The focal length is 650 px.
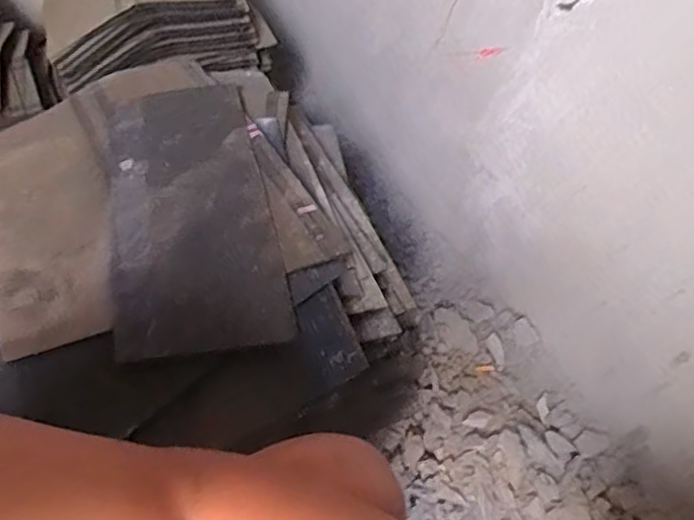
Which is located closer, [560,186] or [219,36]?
[560,186]

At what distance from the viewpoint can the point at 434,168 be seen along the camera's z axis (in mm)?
1161

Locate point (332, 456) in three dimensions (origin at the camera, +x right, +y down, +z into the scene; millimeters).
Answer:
(-10, 136, 446)

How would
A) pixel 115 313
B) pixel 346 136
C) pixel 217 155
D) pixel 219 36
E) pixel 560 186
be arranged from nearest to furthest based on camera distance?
pixel 115 313
pixel 217 155
pixel 560 186
pixel 219 36
pixel 346 136

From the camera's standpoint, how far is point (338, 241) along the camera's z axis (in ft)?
2.211

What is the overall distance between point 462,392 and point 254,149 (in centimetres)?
48.6

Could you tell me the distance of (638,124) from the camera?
0.685m

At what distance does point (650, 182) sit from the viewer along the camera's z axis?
2.299 feet

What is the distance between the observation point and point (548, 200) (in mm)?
874

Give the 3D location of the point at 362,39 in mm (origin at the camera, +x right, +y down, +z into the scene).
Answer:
(30, -430, 1258)

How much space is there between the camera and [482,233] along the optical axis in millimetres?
1075

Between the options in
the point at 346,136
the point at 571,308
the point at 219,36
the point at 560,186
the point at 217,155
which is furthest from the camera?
the point at 346,136

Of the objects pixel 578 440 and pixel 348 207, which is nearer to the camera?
pixel 348 207

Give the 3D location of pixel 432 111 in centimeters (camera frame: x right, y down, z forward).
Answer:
(14.8, -25.7, 111.4)

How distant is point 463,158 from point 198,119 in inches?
17.29

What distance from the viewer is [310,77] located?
1.510 m

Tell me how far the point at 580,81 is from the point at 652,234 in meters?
0.192

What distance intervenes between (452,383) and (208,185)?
50.2cm

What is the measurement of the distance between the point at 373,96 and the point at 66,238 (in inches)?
30.98

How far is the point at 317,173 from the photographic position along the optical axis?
2.718 ft

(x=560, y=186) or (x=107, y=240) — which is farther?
(x=560, y=186)

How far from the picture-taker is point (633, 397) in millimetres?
873

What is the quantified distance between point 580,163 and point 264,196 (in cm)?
38.9
